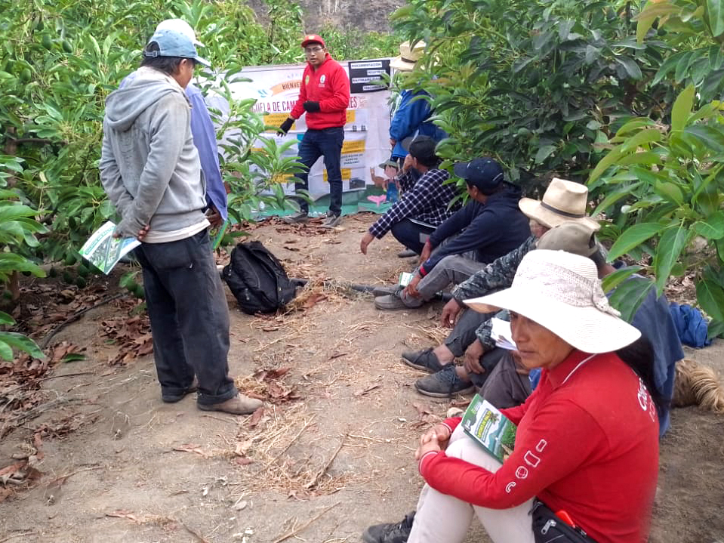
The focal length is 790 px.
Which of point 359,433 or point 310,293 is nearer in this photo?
point 359,433

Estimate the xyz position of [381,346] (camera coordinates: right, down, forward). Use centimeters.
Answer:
(13, 49, 520)

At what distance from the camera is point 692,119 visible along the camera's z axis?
2343 mm

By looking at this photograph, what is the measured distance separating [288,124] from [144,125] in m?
5.06

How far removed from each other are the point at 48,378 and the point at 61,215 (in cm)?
111

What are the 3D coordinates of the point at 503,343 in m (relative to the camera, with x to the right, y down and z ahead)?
(0.64, 0.33, 3.60)

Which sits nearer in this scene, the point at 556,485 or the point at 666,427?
the point at 556,485

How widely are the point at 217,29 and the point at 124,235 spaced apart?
2.92 metres

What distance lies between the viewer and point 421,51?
626cm

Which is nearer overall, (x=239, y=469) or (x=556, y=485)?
(x=556, y=485)

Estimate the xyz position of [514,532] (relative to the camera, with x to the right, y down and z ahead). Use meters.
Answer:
(0.48, 0.82, 2.49)

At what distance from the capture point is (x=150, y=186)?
12.5ft

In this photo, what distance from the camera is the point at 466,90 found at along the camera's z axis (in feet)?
15.6

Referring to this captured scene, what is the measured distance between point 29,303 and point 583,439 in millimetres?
5367

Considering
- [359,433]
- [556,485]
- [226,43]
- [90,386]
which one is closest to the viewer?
[556,485]

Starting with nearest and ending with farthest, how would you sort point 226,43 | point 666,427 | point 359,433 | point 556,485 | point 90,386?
point 556,485
point 666,427
point 359,433
point 90,386
point 226,43

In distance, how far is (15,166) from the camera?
388 centimetres

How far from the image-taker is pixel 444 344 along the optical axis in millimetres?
4703

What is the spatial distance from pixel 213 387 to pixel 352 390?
2.69ft

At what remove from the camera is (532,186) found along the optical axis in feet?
14.7

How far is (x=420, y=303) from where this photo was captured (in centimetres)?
573

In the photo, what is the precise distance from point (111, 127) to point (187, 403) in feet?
5.13

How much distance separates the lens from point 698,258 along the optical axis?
7.43 feet
